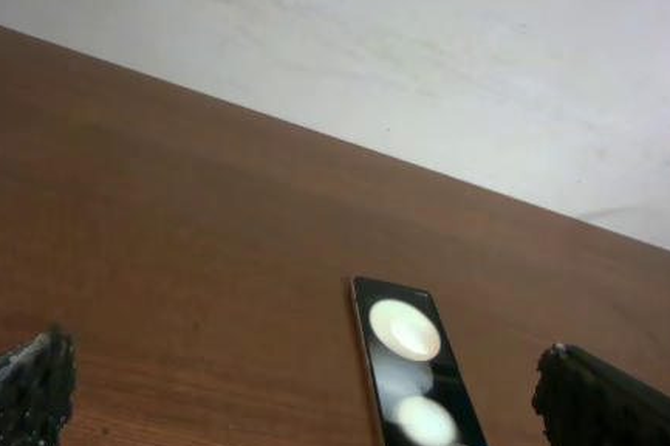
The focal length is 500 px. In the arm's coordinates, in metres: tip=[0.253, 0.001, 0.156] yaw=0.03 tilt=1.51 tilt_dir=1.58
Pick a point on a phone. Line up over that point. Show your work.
Phone: at (427, 420)
Going straight down, the gripper lands: below the picture
Error right in the picture ≈ 0.129 m
Error up in the picture ≈ 0.129 m
Picture right, in the arm's axes = (cos(yaw), sin(yaw)) = (cos(0.03), sin(0.03)) = (1.000, 0.030)
Picture up, in the arm's axes = (-sin(yaw), cos(yaw)) = (-0.030, 1.000)
Move = error right · picture right + error up · picture up = 0.129 · (1.000, 0.030) + 0.129 · (-0.030, 1.000) = (0.125, 0.133) m
Target = tip + move = (0.253, 0.001) + (0.125, 0.133) = (0.378, 0.134) m
Length of the move = √(0.125² + 0.133²) = 0.183 m
Lined up already (within 0.02 m)? 0.183 ≥ 0.02, so no
